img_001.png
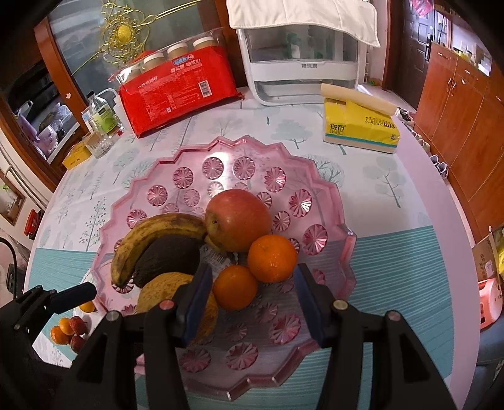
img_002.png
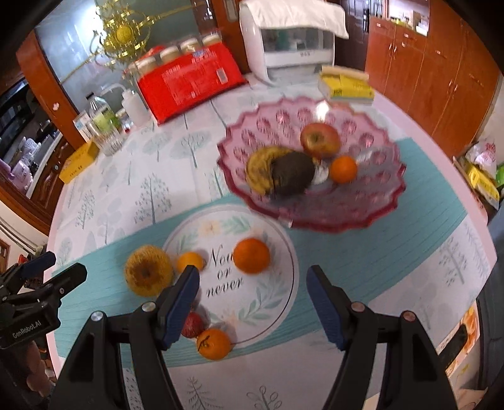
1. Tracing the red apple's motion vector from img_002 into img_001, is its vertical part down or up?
Down.
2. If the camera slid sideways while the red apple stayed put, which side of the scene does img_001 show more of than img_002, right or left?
Right.
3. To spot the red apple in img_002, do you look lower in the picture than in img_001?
No.
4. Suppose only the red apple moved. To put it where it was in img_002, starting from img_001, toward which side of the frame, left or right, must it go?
Right.
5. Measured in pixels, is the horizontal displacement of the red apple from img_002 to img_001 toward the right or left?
Left.
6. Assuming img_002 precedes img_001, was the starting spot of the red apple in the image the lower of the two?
No.
